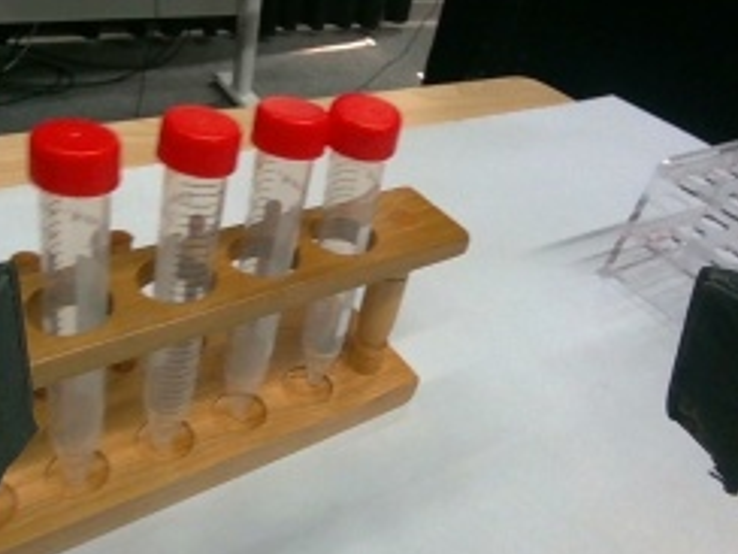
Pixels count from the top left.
The red cap at column 77, row 168 is roughly 19 mm across.
As the crow flies, the wooden rack at column 43, row 513 to the red cap at column 77, row 168 is 117 mm.
In terms of distance to the camera, between the wooden rack and the red cap at column 77, row 168 the larger belongs to the wooden rack.
